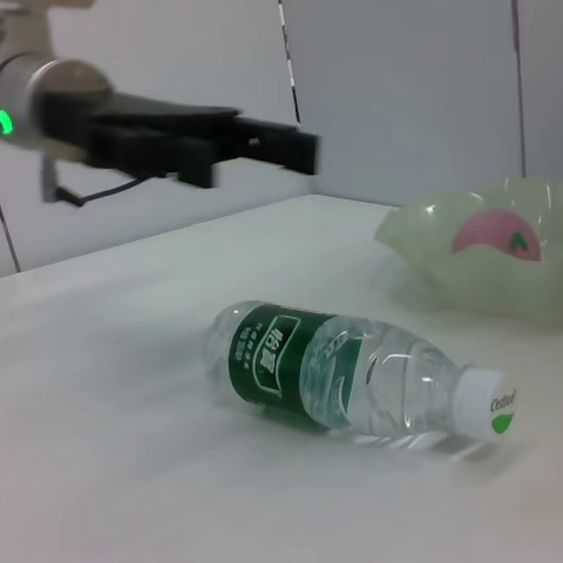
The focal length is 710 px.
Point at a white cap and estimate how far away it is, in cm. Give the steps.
Location: (485, 401)
Edges: (475, 437), (492, 370)
Size in the image = √((492 − 475)² + (437 − 370)²) = 69 px
Real size ≈ 3.1 cm
Depth = focal length × real size / size in the image = 710 × 3.1 / 69 = 31.9 cm
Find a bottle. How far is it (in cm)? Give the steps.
Location: (361, 375)
Edges: (351, 431), (369, 321)
Size in the image = √((369 − 351)² + (431 − 321)²) = 111 px
Real size ≈ 5.6 cm
Depth = focal length × real size / size in the image = 710 × 5.6 / 111 = 35.8 cm
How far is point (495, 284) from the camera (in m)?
0.468
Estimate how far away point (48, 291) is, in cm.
74.0
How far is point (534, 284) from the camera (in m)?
0.455
